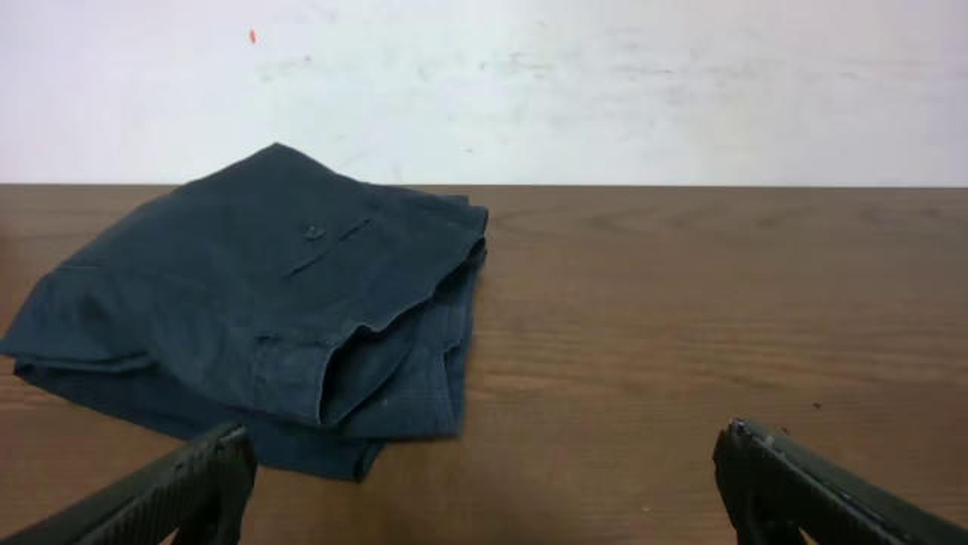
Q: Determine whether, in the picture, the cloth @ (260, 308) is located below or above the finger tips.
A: above
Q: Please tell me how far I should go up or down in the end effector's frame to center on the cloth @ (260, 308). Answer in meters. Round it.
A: down: 0.07
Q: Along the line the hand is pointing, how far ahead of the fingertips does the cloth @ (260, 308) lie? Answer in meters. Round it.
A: 0.17
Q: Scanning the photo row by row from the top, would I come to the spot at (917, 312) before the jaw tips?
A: yes
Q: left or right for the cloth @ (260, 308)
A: left
